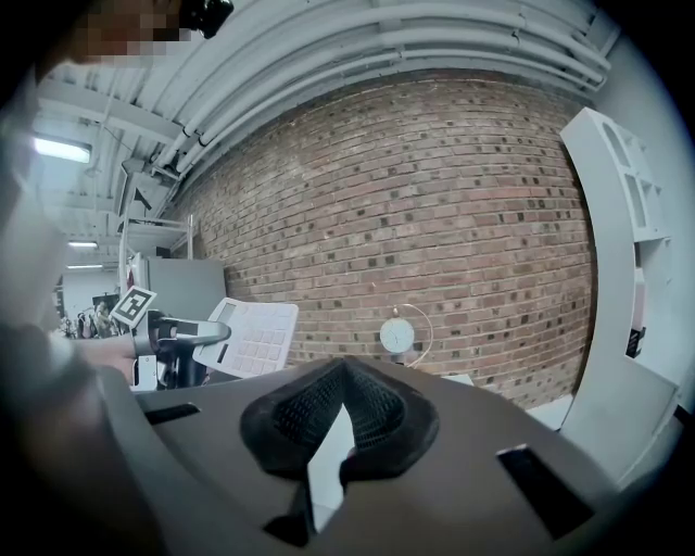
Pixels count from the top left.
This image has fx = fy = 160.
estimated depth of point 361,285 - 77 cm
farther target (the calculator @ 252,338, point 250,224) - point 250,224
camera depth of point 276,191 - 91 cm
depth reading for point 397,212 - 70 cm
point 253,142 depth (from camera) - 98 cm
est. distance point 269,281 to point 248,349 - 82 cm
